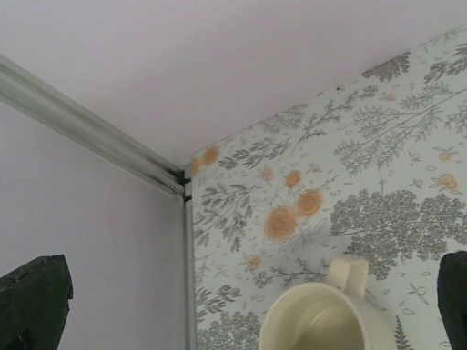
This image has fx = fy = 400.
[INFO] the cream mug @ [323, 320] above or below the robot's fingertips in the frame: below
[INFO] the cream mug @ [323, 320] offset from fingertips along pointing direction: 18.6 cm
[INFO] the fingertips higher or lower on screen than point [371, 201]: lower
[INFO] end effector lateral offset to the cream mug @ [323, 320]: 7.0 cm right
